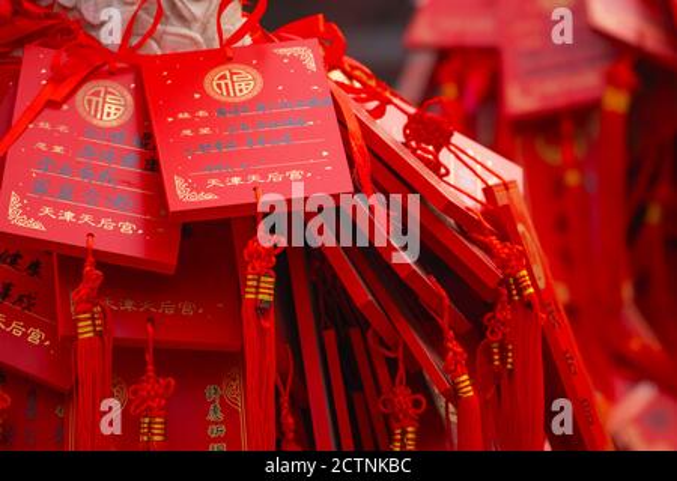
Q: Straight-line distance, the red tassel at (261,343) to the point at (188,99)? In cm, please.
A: Approx. 12.5 centimetres.
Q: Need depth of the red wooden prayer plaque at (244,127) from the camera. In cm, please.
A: Approx. 100.2 centimetres.
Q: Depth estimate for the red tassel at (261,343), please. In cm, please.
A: Approx. 96.8 centimetres.
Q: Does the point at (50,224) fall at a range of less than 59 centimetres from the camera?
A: Nope.
